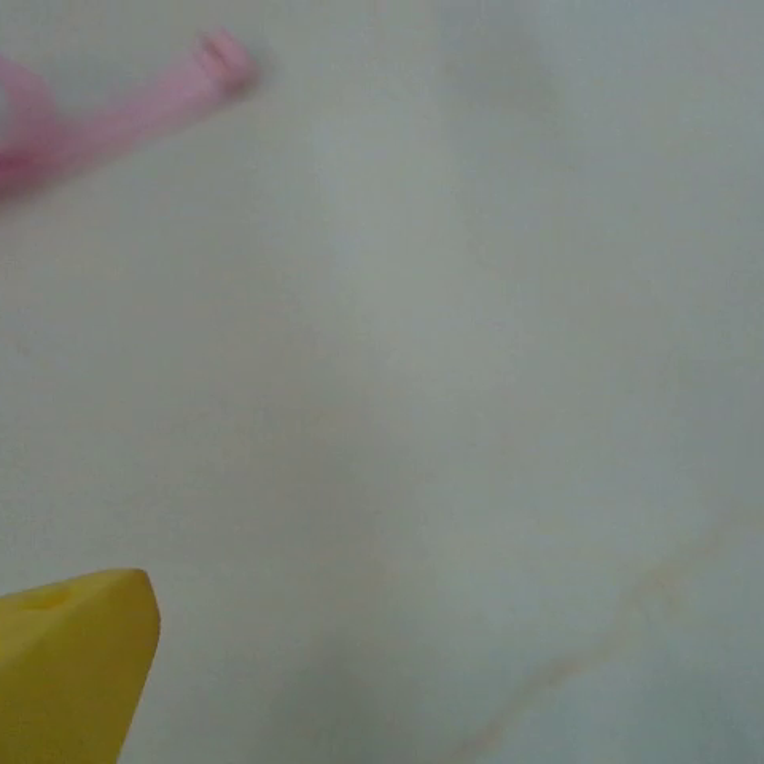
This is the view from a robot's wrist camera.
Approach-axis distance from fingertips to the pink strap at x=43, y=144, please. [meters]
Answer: I'd say 0.168 m.
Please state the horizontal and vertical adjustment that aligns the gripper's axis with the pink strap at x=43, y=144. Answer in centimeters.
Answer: Shift 15.4 cm left and 4.9 cm up.
